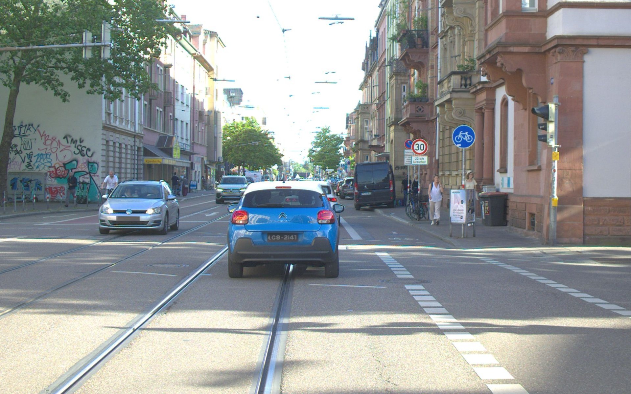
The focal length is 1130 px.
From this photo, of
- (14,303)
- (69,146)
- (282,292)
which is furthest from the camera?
(69,146)

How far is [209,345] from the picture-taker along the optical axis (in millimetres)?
10356

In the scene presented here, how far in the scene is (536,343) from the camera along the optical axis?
1029cm

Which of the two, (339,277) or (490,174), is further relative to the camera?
(490,174)

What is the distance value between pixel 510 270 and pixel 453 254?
426 centimetres

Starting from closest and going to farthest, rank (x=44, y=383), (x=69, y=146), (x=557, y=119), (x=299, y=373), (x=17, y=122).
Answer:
(x=44, y=383)
(x=299, y=373)
(x=557, y=119)
(x=17, y=122)
(x=69, y=146)

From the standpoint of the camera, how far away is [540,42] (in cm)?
2803

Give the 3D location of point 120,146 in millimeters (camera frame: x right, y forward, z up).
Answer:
(-11078, 64782, 2646)

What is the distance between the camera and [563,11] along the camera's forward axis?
27.3m

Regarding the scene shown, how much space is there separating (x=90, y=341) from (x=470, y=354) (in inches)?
138

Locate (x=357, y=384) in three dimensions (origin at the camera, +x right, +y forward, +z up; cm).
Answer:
(32, 829, -140)

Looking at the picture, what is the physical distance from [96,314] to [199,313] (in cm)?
115

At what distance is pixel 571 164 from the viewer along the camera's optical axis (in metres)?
26.3

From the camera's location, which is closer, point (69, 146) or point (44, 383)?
point (44, 383)

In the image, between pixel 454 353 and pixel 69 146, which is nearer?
pixel 454 353

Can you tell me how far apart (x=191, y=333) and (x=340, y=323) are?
164 centimetres

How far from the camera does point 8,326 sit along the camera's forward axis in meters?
11.4

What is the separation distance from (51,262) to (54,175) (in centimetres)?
4344

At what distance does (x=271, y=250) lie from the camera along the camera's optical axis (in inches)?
640

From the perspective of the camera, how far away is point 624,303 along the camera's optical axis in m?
14.2

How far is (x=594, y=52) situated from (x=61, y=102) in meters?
41.4

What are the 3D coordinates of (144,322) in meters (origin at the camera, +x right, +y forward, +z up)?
(-1.78, 11.87, -1.35)

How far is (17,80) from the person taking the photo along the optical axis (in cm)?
6226
